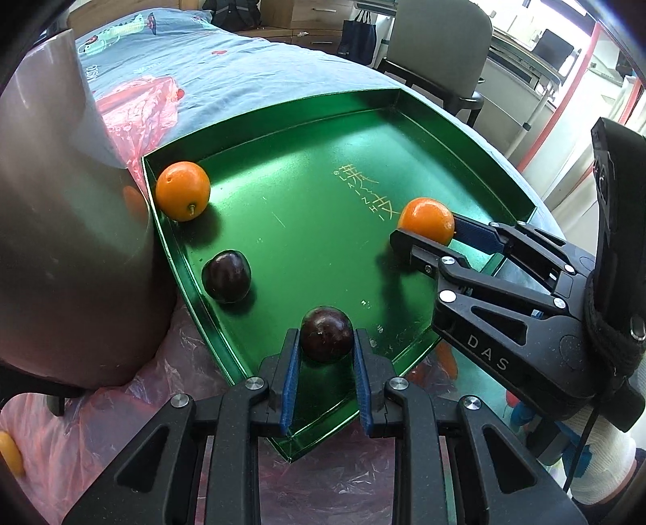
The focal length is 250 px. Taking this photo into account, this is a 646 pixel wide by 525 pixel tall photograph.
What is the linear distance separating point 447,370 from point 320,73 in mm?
420

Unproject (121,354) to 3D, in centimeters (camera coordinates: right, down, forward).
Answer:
(-10.6, 4.2, 9.2)

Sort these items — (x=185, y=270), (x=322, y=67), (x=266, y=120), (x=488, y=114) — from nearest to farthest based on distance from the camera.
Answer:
(x=185, y=270) → (x=266, y=120) → (x=322, y=67) → (x=488, y=114)

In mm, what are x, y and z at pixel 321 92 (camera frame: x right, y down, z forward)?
(-4, -233, 259)

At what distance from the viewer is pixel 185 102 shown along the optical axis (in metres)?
0.221

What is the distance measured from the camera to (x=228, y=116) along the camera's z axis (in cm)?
21.1

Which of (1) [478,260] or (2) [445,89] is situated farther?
(2) [445,89]

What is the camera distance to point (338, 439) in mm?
105

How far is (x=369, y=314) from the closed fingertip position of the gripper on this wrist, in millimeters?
32

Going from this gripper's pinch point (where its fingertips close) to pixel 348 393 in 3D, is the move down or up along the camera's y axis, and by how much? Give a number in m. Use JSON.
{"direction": "down", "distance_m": 0.031}

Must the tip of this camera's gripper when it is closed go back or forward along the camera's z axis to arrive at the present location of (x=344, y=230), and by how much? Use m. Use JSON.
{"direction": "forward", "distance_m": 0.036}

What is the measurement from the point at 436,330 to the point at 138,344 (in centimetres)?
14.9

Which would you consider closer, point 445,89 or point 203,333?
point 203,333

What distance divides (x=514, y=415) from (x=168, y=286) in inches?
9.92

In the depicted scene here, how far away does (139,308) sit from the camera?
10.0cm

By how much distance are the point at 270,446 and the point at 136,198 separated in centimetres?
14.9

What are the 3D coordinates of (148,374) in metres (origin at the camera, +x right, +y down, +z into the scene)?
(-0.099, 0.057, 0.105)

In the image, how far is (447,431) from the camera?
62mm

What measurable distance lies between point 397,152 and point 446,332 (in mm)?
194

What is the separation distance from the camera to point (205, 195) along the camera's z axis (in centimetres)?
14.2

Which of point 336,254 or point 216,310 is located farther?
point 336,254

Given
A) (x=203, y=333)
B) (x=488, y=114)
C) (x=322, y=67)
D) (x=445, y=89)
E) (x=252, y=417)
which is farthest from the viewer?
(x=488, y=114)

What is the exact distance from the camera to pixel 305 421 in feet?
0.370

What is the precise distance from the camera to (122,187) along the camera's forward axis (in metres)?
0.085

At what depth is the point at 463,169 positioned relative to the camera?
0.228 metres

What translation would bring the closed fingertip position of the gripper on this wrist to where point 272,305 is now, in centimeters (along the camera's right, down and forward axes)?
(-2.9, -1.6, 0.8)

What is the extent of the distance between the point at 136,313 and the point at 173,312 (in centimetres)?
3.0
